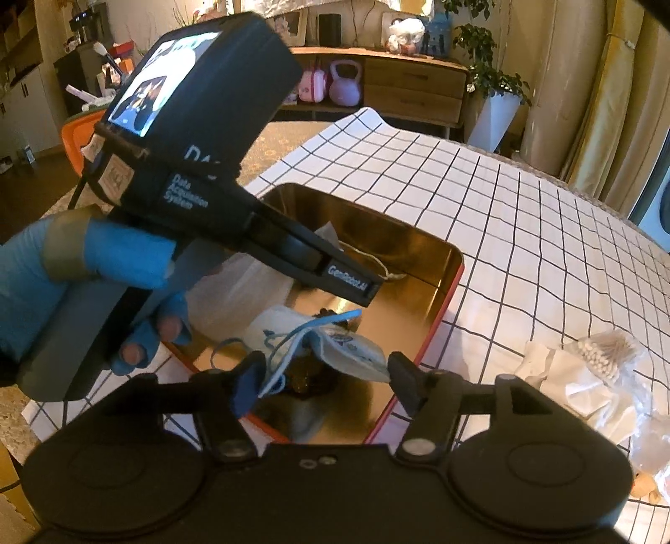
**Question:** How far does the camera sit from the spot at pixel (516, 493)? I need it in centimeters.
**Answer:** 3.7

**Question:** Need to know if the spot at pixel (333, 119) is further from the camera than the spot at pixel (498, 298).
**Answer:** yes

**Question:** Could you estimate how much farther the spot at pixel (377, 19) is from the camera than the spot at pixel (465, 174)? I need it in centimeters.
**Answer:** 84.3

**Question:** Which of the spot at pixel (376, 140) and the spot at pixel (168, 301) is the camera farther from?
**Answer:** spot at pixel (376, 140)

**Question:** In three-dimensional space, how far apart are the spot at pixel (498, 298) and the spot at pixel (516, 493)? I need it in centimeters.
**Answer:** 27.2

